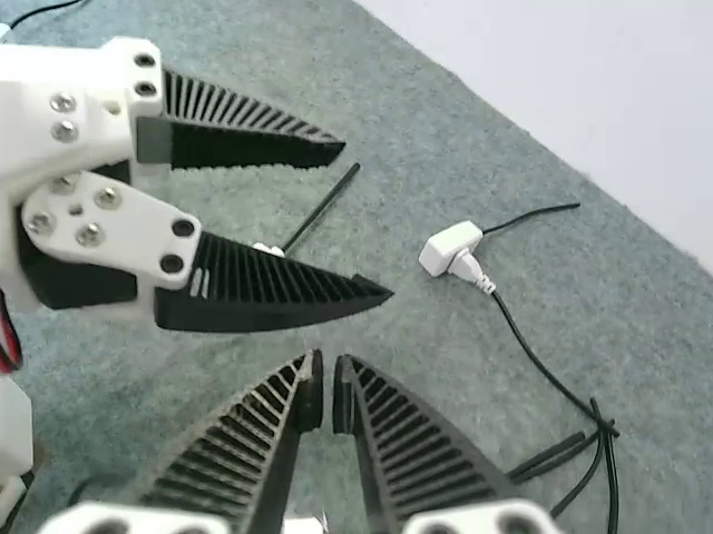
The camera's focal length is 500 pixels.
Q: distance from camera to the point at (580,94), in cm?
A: About 46.9 centimeters.
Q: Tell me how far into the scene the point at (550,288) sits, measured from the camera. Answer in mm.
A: The point at (550,288) sits about 410 millimeters away.
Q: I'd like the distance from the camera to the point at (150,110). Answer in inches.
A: The camera is 5.5 inches from the point at (150,110).
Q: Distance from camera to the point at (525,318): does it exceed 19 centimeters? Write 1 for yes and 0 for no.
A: 1
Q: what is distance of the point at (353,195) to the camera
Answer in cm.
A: About 42.0 centimeters.
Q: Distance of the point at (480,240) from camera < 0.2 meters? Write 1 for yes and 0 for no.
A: 0
